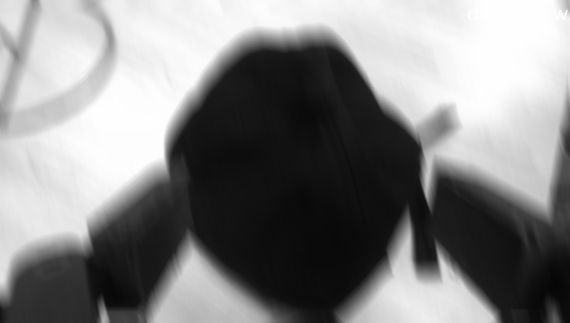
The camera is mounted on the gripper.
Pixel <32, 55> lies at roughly 0.267 m from the camera.
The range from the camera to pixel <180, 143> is 0.187 m.
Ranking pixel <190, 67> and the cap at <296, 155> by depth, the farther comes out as pixel <190, 67>.
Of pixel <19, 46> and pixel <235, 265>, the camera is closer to pixel <235, 265>.
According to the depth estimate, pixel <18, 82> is 0.255 m from the camera.
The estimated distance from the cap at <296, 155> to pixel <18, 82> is 0.270 m.
